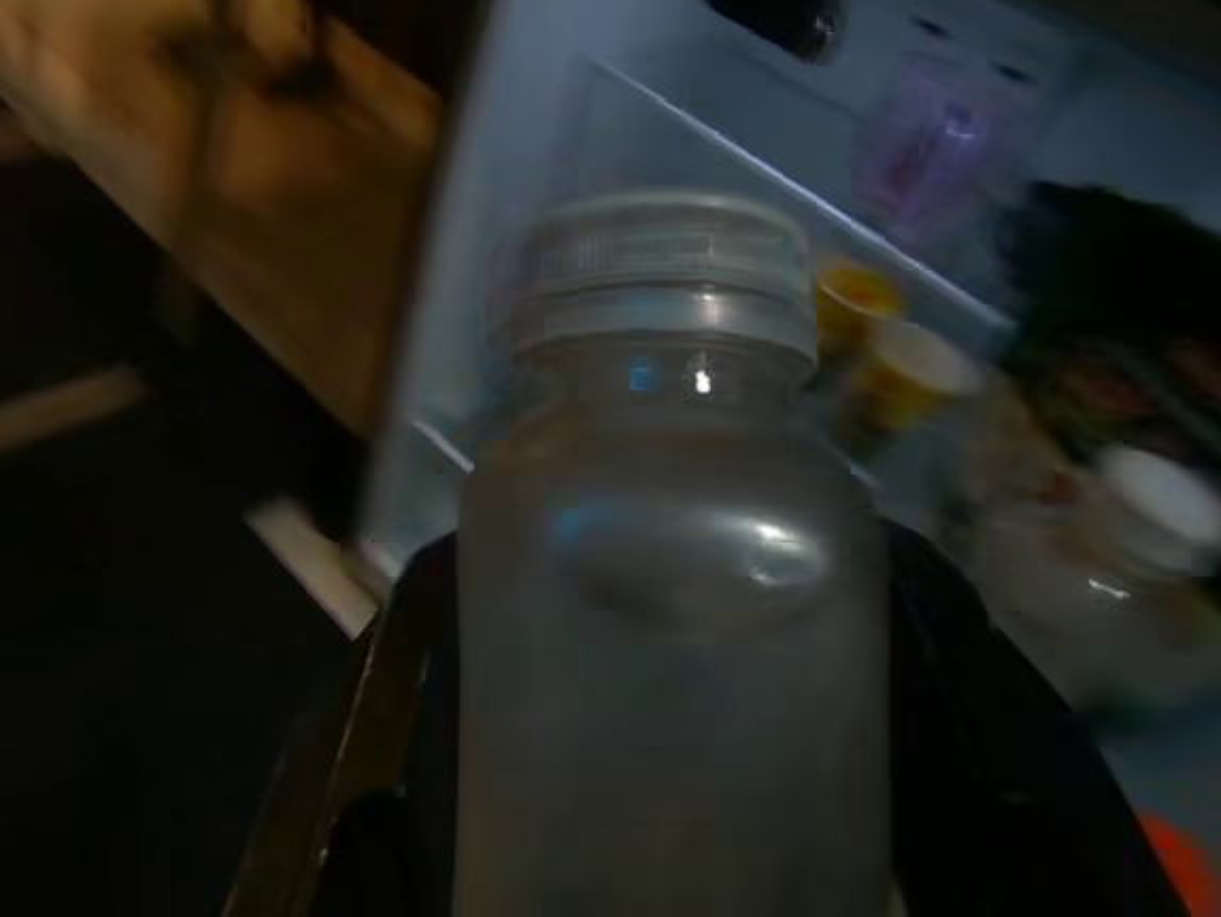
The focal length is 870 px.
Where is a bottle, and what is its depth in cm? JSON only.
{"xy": [675, 703], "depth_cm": 7.4}
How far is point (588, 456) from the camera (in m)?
0.080
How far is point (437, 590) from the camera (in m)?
0.083
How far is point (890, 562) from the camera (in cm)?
7.9
